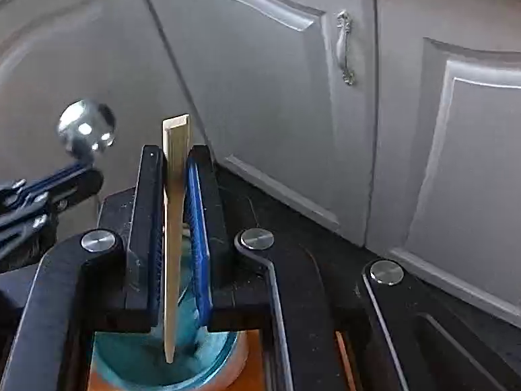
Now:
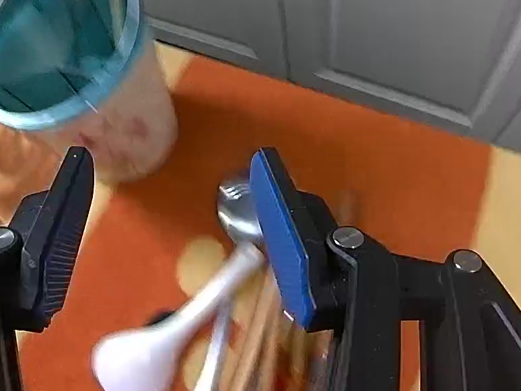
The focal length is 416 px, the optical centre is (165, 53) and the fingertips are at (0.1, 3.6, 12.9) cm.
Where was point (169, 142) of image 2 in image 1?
[238, 363]
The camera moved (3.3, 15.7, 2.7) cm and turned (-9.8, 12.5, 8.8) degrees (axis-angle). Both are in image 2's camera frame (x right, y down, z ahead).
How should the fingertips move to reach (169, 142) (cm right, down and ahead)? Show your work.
Match in image 1: (238, 363)
Lens distortion: too large to triangulate
Depth by eye ~ 31.0 cm
Right of the camera = (x - centre x) * depth / focal length = (169 - 165) * 31.0 / 416 = 0.3 cm
Down from the camera = (y - centre y) * depth / focal length = (142 - 53) * 31.0 / 416 = 6.6 cm
Offset = (right, down, depth) - fingertips = (0.3, 6.6, 31.0) - (0.1, 3.6, 12.9) = (0.2, 3.0, 18.1) cm
Is that point where the fingertips would close? no
